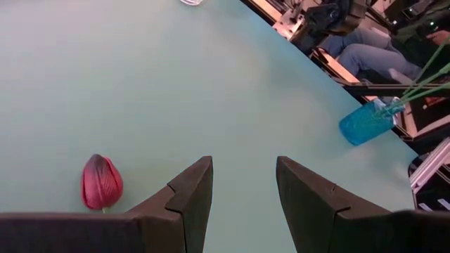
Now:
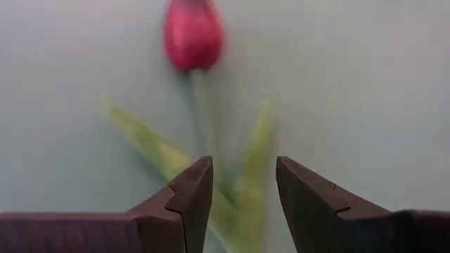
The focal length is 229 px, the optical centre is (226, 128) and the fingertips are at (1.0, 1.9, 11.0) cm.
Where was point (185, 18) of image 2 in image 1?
[93, 182]
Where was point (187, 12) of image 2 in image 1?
[94, 178]
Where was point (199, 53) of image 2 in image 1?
[103, 201]
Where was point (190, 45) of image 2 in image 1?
[97, 197]
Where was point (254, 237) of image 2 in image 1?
out of view
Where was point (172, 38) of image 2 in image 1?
[85, 194]
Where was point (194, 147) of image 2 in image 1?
out of view
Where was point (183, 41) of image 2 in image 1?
[93, 196]
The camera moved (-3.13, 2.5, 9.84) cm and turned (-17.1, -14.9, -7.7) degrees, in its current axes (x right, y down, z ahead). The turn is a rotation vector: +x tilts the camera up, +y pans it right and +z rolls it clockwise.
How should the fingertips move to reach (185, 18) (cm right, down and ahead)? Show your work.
Same point in image 1: (93, 182)
Lens distortion: small
Corrected for the turn = (93, 182) rotated by (17.1, 14.9, 7.7) degrees = (164, 98)
Disparity in y = 98 - 18 = 80 px
Pixels from centre = 98 - 128 = -30 px
Depth = (focal length * move down - pixels from centre * move ahead) / disparity = (229 * 2.5 - (-30) * 9.84) / 80 = (572.5 - (-295.2)) / 80 = 867.7 / 80 = 10.8 cm
Right of the camera = (x - centre x) * depth / focal length = (185 - 226) * 10.8 / 229 = -1.9 cm
Down from the camera = (y - centre y) * depth / focal length = (18 - 128) * 10.8 / 229 = -5.2 cm
From the fingertips = (right, down, depth) - fingertips = (-1.9, -5.2, 10.8) - (1.0, 1.9, 11.0) = (-2.9, -7.1, -0.2) cm
Between the fingers? no
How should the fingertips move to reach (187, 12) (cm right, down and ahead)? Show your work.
Same point in image 1: (94, 178)
Lens distortion: small
Corrected for the turn = (94, 178) rotated by (17.1, 14.9, 7.7) degrees = (165, 95)
Disparity in y = 95 - 12 = 83 px
Pixels from centre = 95 - 128 = -33 px
Depth = (focal length * move down - pixels from centre * move ahead) / disparity = (229 * 2.5 - (-33) * 9.84) / 83 = (572.5 - (-324.72)) / 83 = 897.22 / 83 = 10.8 cm
Right of the camera = (x - centre x) * depth / focal length = (187 - 226) * 10.8 / 229 = -1.8 cm
Down from the camera = (y - centre y) * depth / focal length = (12 - 128) * 10.8 / 229 = -5.5 cm
From the fingertips = (right, down, depth) - fingertips = (-1.8, -5.5, 10.8) - (1.0, 1.9, 11.0) = (-2.8, -7.4, -0.2) cm
Between the fingers? no
